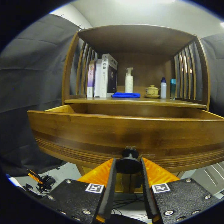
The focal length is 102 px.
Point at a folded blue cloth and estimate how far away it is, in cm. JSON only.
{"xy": [126, 95], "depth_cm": 49.6}
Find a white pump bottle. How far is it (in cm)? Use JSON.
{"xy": [129, 80], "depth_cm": 54.8}
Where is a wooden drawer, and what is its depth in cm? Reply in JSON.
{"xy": [134, 137], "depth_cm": 14.1}
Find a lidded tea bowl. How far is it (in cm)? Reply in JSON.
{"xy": [152, 91], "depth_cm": 52.1}
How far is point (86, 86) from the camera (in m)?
0.493
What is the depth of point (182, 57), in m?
0.421
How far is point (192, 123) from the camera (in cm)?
13.1
